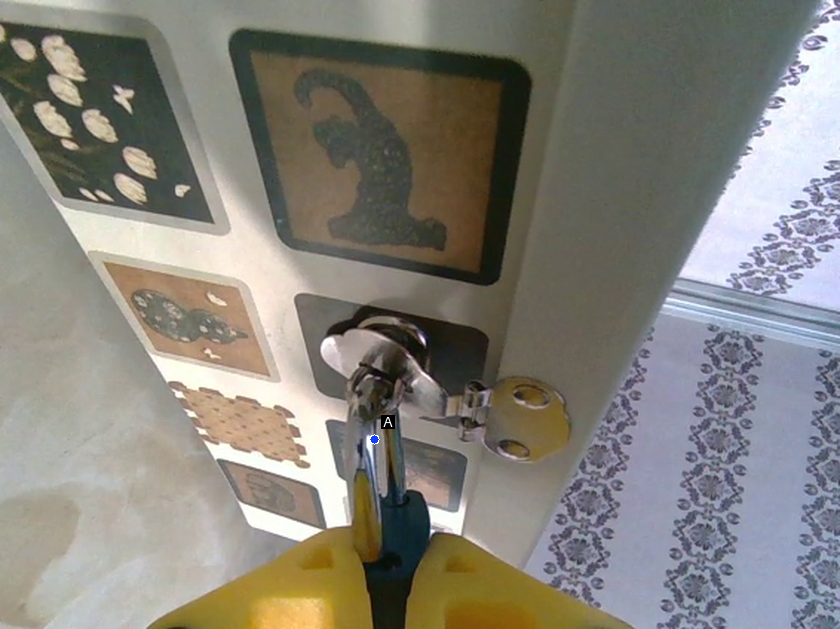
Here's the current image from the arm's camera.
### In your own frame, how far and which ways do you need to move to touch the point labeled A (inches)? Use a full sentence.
In the tool frame, the point labeled A is offset from the fingertips by 0 inches left, 1 inch up and 0 inches back.

